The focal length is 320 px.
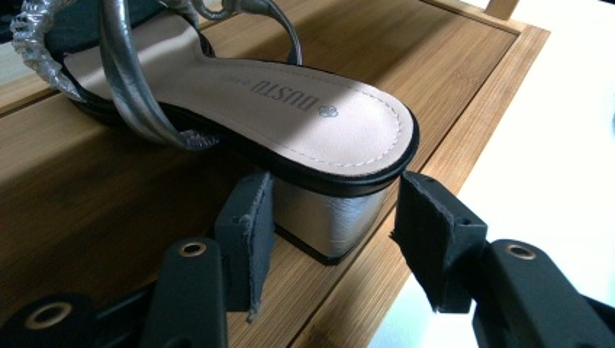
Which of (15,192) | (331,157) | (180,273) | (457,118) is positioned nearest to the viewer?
(180,273)

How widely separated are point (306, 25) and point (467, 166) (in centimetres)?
17.1

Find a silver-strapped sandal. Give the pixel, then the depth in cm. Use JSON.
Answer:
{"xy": [290, 102], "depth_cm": 10.0}

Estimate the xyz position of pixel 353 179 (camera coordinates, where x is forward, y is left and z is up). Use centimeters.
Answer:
(7.9, -1.1, -0.1)

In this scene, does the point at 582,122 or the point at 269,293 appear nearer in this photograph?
the point at 269,293

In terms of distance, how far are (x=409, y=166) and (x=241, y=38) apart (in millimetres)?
162

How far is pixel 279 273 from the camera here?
0.127m

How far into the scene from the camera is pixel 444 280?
73mm

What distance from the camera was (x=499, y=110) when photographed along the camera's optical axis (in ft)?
0.646

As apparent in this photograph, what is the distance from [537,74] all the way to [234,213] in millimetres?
272

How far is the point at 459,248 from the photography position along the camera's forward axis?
0.229ft

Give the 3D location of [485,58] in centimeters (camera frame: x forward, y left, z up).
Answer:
(24.3, -13.8, 9.0)

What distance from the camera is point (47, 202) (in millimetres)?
141

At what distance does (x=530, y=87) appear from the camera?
230mm

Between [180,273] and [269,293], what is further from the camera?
[269,293]

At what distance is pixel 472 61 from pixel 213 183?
212mm

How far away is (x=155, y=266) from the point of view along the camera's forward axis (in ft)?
0.417

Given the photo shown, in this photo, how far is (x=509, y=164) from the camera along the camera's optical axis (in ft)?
0.591
